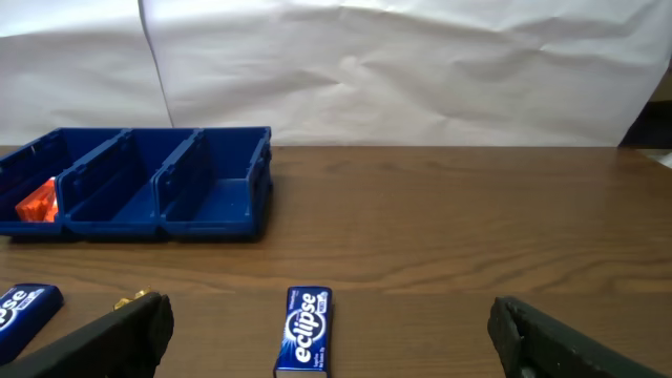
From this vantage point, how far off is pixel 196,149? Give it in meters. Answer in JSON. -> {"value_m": 0.439}
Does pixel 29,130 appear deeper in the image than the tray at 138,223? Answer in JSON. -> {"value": true}
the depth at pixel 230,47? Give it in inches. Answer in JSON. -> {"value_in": 20.9}
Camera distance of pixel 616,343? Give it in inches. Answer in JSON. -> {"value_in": 10.8}
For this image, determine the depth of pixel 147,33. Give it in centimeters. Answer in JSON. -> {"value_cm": 51.9}
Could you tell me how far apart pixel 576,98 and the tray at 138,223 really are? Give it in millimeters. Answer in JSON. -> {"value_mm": 678}
